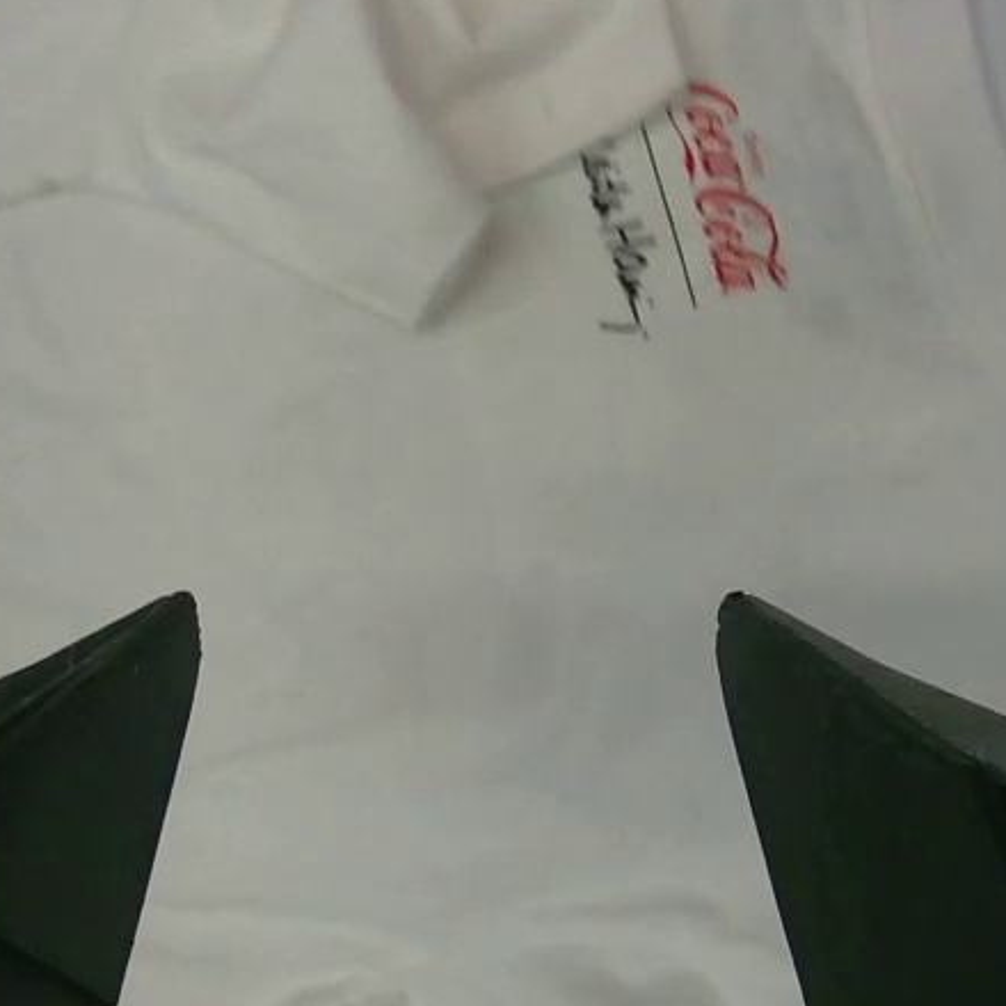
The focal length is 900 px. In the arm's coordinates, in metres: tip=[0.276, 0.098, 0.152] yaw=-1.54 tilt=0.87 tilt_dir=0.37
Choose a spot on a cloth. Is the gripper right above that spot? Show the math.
Cloth: pixel (401, 543)
Going straight down, the gripper lands at: (626, 537)
Gap right in the picture ≈ -0.078 m
Gap up in the picture ≈ -0.005 m
Picture right, in the arm's axes = (cos(yaw), sin(yaw)) = (cos(-1.54), sin(-1.54)) = (0.031, -1.000)
Picture up, in the arm's axes = (-sin(yaw), cos(yaw)) = (1.000, 0.031)
Move = gap right * picture right + gap up * picture up = -0.078 * (0.031, -1.000) + (-0.005) * (1.000, 0.031) = (-0.007, 0.078) m
New position = tip + move = (0.276, 0.098) + (-0.007, 0.078) = (0.269, 0.176) m
Distance to move = sqrt((-0.007)^2 + 0.078^2) = 0.078 m
Lined up (within 0.02 m)? 0.078 >= 0.02, so no
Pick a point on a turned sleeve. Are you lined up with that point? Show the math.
Turned sleeve: pixel (515, 51)
Going straight down, the gripper lands at: (626, 537)
Gap right in the picture ≈ -0.035 m
Gap up in the picture ≈ 0.151 m
Picture right, in the arm's axes = (cos(yaw), sin(yaw)) = (cos(-1.54), sin(-1.54)) = (0.031, -1.000)
Picture up, in the arm's axes = (-sin(yaw), cos(yaw)) = (1.000, 0.031)
Move = gap right * picture right + gap up * picture up = -0.035 * (0.031, -1.000) + 0.151 * (1.000, 0.031) = (0.150, 0.040) m
New position = tip + move = (0.276, 0.098) + (0.150, 0.040) = (0.426, 0.138) m
Distance to move = sqrt(0.150^2 + 0.040^2) = 0.155 m
Lined up (within 0.02 m)? 0.155 >= 0.02, so no
